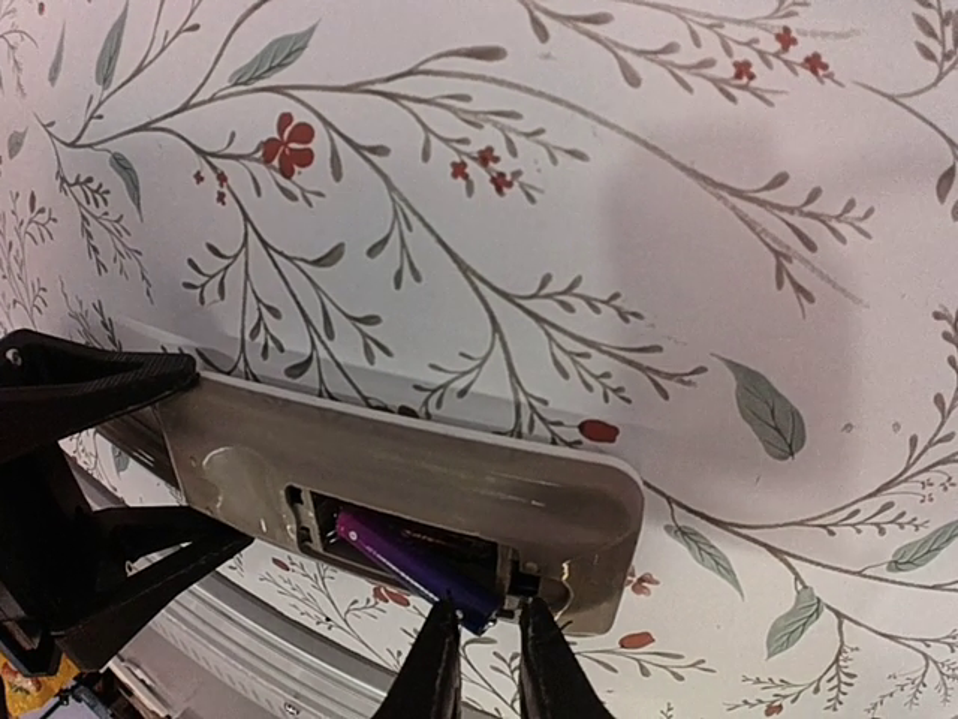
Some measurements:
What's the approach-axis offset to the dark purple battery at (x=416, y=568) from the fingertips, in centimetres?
1.3 cm

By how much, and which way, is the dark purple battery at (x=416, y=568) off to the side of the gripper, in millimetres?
15 mm left

